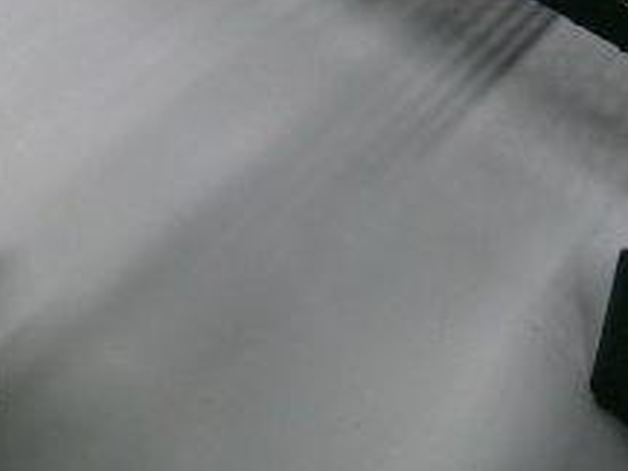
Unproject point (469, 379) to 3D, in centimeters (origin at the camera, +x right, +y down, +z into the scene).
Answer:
(2.7, 2.5, 11.6)

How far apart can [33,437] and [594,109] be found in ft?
0.424

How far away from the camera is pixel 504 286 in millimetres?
125

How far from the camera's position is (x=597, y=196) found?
136mm

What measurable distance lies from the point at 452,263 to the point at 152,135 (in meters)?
0.064

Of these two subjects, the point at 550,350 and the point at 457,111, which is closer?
the point at 550,350

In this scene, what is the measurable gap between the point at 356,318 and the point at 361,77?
54 millimetres

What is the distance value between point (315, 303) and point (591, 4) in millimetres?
69

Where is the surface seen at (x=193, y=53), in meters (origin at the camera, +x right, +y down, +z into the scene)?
(-0.027, -0.040, 0.135)

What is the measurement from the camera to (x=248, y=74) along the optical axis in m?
0.135

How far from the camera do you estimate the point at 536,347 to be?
108 mm

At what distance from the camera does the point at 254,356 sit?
0.111 m

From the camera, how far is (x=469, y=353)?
0.388 feet

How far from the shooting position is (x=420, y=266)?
123 millimetres

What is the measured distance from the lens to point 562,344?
10.2cm

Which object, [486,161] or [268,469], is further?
[486,161]

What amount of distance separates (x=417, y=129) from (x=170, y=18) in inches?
2.36

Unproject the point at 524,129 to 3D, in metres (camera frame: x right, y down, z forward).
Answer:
(0.044, -0.023, 0.140)

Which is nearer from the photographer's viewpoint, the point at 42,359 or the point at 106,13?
the point at 42,359

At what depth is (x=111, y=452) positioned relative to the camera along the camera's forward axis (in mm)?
101
